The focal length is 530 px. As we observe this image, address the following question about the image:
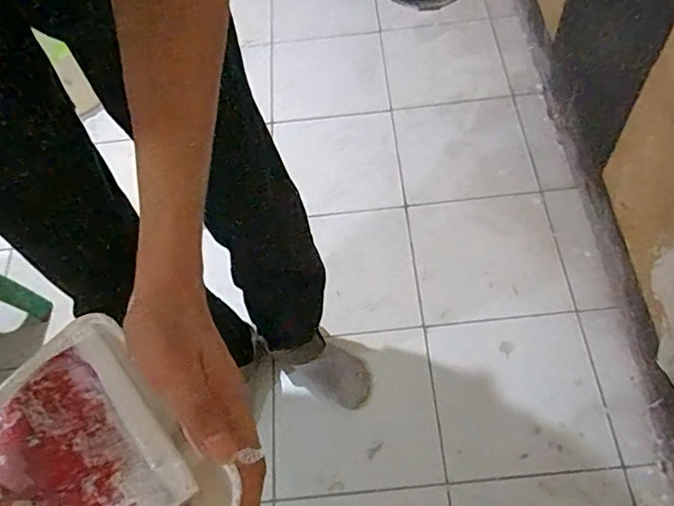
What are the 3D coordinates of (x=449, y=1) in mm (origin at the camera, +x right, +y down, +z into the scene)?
(291, -630, 1418)

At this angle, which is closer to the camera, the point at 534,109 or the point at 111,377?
the point at 111,377

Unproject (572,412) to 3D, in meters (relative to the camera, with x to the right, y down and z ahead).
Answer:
(0.410, 0.279, 0.878)

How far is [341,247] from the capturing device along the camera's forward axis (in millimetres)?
1083

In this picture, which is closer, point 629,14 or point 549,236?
point 629,14

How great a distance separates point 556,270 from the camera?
102.8 centimetres

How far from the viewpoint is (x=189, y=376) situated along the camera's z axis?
29.3 centimetres

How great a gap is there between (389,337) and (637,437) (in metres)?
0.457

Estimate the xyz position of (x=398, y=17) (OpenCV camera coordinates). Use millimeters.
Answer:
(165, -603, 1454)

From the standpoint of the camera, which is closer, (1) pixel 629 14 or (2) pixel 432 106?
(1) pixel 629 14

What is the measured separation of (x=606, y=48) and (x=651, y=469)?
74.2cm

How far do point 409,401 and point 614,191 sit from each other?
0.531 meters

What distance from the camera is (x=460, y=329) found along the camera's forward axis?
983 mm

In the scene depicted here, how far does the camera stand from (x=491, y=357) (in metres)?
0.949

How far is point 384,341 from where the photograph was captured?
98.2 centimetres

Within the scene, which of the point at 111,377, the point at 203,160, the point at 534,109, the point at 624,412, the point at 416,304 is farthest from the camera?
the point at 534,109

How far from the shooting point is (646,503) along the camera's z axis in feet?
2.595

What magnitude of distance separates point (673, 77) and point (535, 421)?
1.869ft

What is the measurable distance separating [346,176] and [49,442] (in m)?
0.966

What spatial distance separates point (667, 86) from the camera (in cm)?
78.8

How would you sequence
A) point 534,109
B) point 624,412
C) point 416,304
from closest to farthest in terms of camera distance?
point 624,412 → point 416,304 → point 534,109

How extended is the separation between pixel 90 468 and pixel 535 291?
891 mm

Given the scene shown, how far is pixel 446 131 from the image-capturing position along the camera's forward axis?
1.260 m
